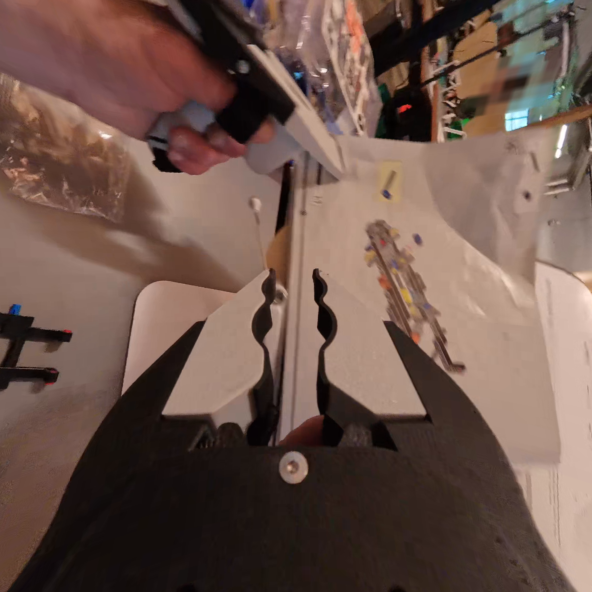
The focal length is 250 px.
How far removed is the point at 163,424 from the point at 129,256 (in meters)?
0.257

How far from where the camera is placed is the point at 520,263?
19.2cm

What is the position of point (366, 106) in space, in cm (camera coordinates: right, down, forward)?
(11.7, -31.5, 41.3)

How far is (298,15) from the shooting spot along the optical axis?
0.291 m

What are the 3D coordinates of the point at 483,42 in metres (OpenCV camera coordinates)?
(1.185, -1.606, 1.571)

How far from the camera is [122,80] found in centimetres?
15.0

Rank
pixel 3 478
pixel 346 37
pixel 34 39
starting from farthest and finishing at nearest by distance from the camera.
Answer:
pixel 346 37, pixel 3 478, pixel 34 39

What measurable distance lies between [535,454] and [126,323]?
358 millimetres

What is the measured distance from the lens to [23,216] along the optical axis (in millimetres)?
204

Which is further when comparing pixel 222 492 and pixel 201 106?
pixel 201 106

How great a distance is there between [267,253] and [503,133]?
20.5cm

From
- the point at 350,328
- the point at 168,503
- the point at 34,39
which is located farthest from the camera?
the point at 34,39

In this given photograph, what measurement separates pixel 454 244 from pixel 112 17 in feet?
0.845

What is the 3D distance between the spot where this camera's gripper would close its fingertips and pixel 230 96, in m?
0.116

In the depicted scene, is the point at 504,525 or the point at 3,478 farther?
the point at 3,478

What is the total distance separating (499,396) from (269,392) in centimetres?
18.4

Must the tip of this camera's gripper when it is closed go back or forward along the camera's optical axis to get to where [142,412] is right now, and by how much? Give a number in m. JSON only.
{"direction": "back", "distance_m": 0.089}

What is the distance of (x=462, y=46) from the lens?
5.437 ft

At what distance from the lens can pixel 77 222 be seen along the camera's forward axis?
0.230m

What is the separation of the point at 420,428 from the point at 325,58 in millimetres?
398

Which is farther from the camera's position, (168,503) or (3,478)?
(3,478)

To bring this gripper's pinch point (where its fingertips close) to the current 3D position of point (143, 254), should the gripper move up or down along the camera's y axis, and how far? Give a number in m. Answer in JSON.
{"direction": "up", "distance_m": 0.030}

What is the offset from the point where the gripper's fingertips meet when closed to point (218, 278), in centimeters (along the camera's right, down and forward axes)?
(-10.7, -0.9, 19.0)

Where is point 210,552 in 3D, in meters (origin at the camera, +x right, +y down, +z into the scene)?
(-0.014, 0.041, 0.039)

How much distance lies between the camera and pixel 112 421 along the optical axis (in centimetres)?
6.1

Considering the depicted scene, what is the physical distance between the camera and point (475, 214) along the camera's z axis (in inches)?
7.77

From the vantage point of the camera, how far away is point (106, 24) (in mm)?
134
